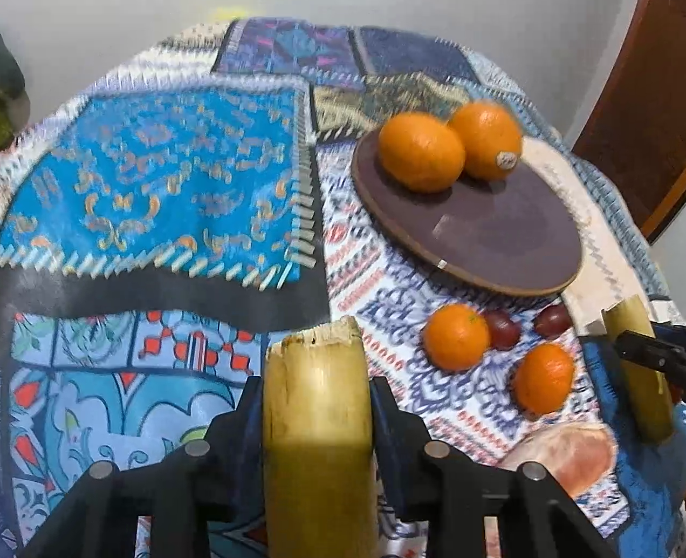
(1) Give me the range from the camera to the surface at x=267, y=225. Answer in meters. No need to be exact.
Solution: The camera is 0.20 m from the surface at x=267, y=225.
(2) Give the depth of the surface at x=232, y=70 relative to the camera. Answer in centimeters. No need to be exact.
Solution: It's 33 cm away.
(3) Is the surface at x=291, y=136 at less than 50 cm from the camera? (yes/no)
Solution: yes
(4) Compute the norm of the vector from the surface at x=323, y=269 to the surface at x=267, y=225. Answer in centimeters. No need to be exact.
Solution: My estimate is 5 cm.
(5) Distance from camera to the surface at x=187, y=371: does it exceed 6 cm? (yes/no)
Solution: yes
